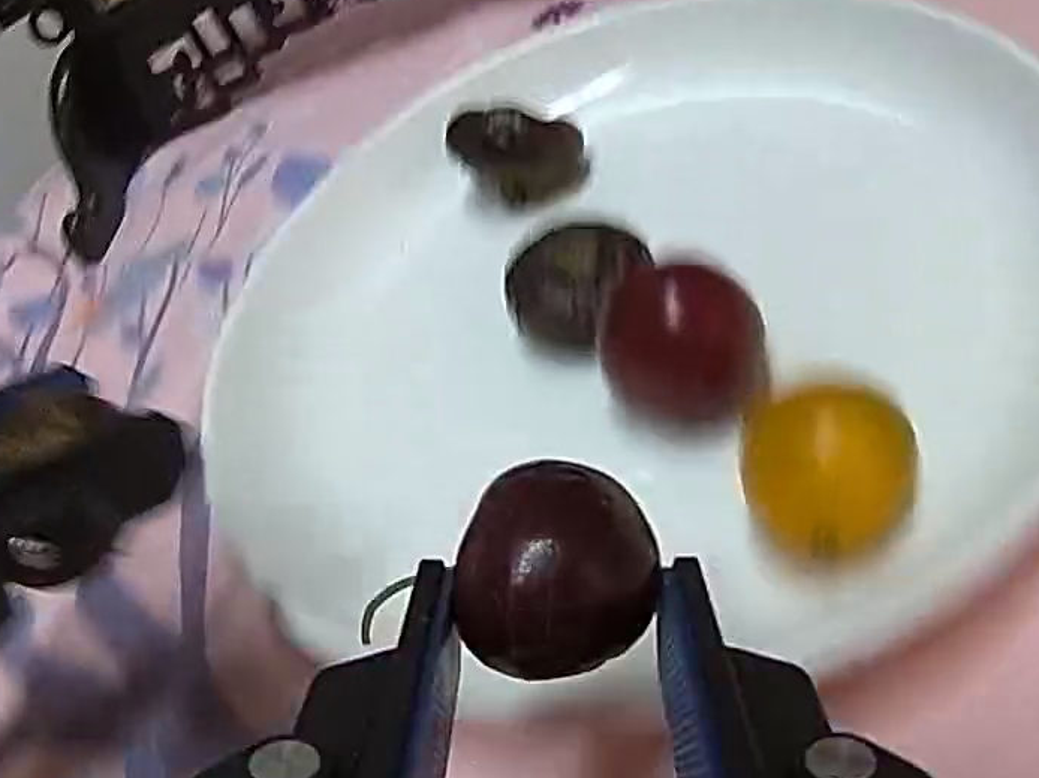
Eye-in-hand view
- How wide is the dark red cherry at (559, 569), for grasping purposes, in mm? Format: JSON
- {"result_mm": 27}
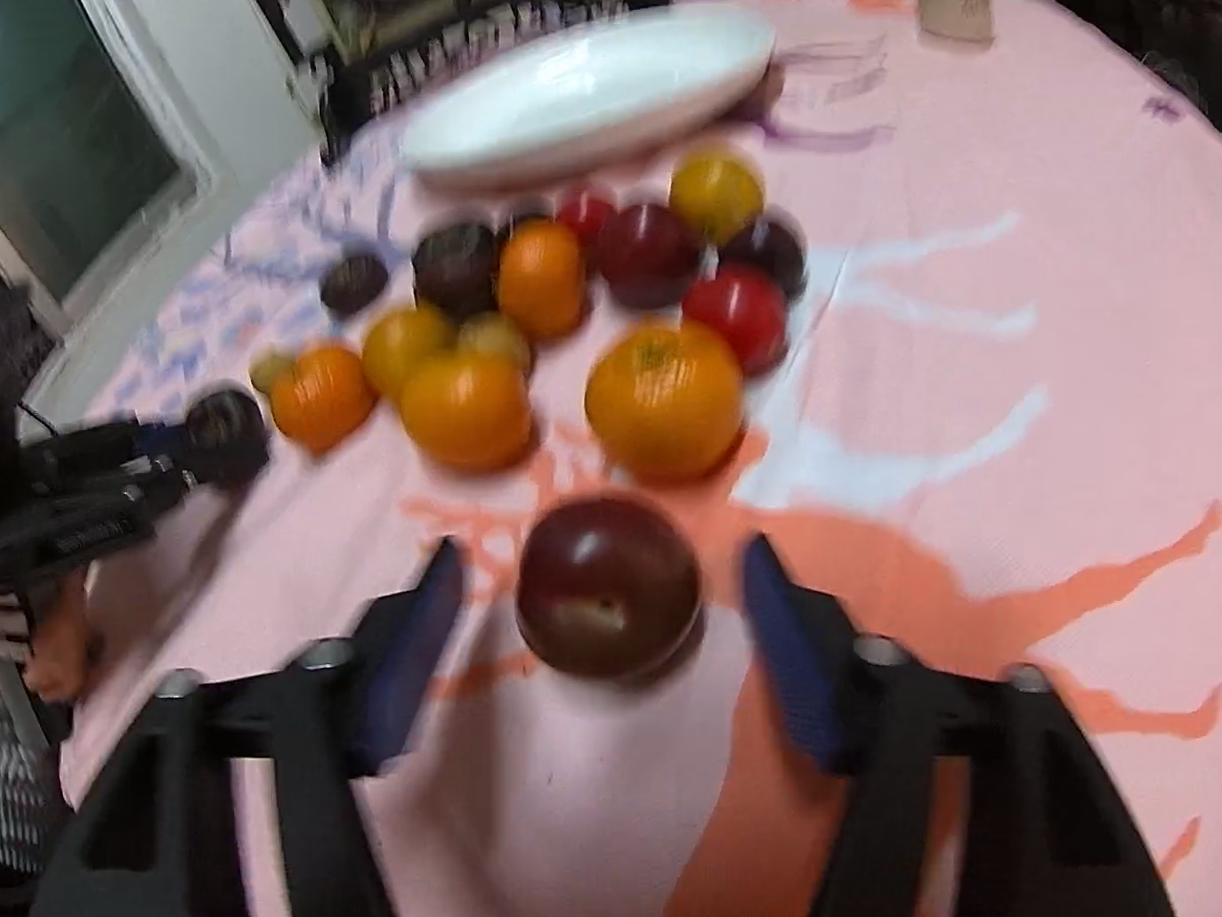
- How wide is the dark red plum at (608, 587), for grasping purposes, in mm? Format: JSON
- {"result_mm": 38}
